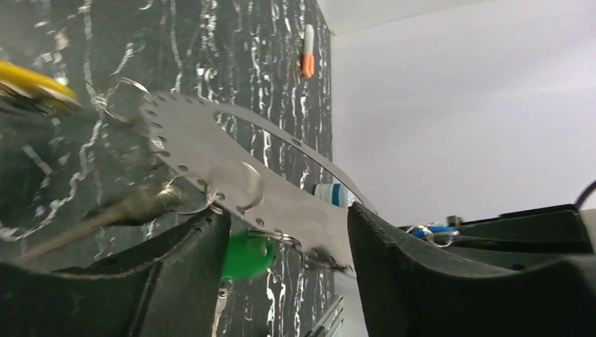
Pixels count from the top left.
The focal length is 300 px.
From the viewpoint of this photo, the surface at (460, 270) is 0.065 meters away.
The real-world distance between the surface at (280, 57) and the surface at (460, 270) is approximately 0.451 meters.
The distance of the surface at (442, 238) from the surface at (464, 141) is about 0.615 meters.
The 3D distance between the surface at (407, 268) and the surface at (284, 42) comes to 0.477 meters.
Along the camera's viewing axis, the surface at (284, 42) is 0.489 meters out.
